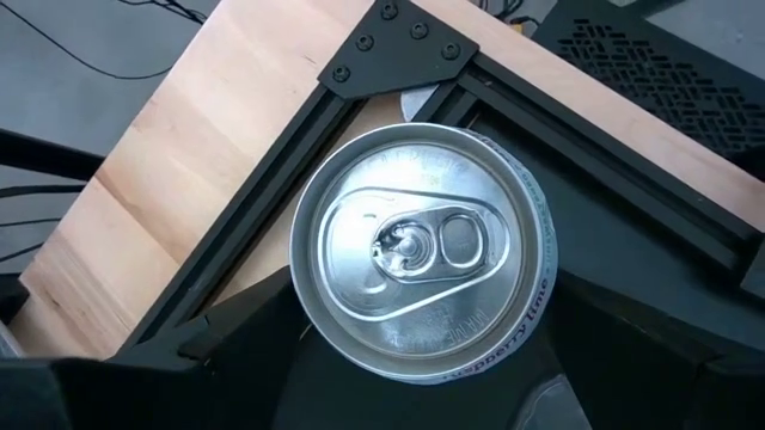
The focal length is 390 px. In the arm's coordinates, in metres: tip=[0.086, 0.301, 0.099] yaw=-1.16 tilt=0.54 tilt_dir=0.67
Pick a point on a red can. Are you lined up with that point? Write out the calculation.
Red can: at (421, 253)
Going straight down, the gripper lands at: (422, 286)
Error right in the image ≈ 0.001 m
Error up in the image ≈ 0.007 m
Image right, in the arm's axes = (cos(yaw), sin(yaw)) = (cos(-1.16), sin(-1.16)) = (0.399, -0.917)
Image up, in the arm's axes = (-sin(yaw), cos(yaw)) = (0.917, 0.399)
Move = error right × image right + error up × image up = 0.001 × (0.399, -0.917) + 0.007 × (0.917, 0.399) = (0.007, 0.002) m
Target = tip + move = (0.086, 0.301) + (0.007, 0.002) = (0.093, 0.303) m
Distance to move = √(0.007² + 0.002²) = 0.007 m
Lined up (within 0.02 m)? 0.007 < 0.02, so yes
